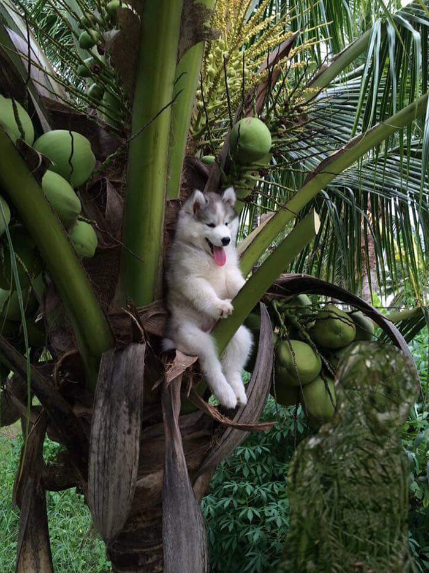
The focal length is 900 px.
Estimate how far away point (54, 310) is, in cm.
227.5
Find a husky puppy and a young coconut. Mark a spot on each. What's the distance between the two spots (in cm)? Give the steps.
Husky puppy: at (208, 290), depth ≈ 237.4 cm
Young coconut: at (67, 154), depth ≈ 200.7 cm
Difference across the image ≈ 43.5 cm
Depth difference = 237.4 - 200.7 = 36.7 cm
Total distance = √(difference across the image² + depth difference²) = √(43.5² + 36.7²) = 56.9 cm
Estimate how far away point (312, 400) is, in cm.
242.0
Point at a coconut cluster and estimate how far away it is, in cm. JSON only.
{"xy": [310, 351], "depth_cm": 242.9}
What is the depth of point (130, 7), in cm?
212.7
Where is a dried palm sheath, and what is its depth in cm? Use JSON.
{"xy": [115, 438], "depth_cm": 203.1}
